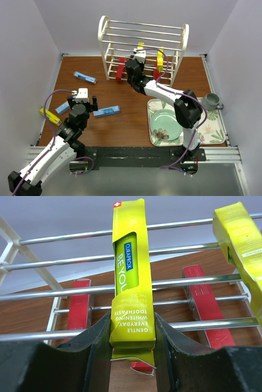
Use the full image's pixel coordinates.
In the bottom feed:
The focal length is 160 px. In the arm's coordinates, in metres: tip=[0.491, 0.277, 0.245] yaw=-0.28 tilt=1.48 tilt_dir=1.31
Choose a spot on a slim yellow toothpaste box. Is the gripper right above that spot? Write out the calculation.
Slim yellow toothpaste box: at (130, 274)
Where the gripper would land: (133, 315)
Gap right in the picture ≈ 0.001 m
Gap up in the picture ≈ 0.027 m
Picture right, in the arm's axes = (cos(yaw), sin(yaw)) = (cos(-0.28), sin(-0.28)) = (0.961, -0.276)
Picture up, in the arm's axes = (-sin(yaw), cos(yaw)) = (0.276, 0.961)
Move = gap right * picture right + gap up * picture up = 0.001 * (0.961, -0.276) + 0.027 * (0.276, 0.961) = (0.008, 0.026) m
Target = tip + move = (0.491, 0.277) + (0.008, 0.026) = (0.499, 0.303) m
Distance to move = sqrt(0.008^2 + 0.026^2) = 0.027 m
Lined up (within 0.02 m)? 0.027 >= 0.02, so no
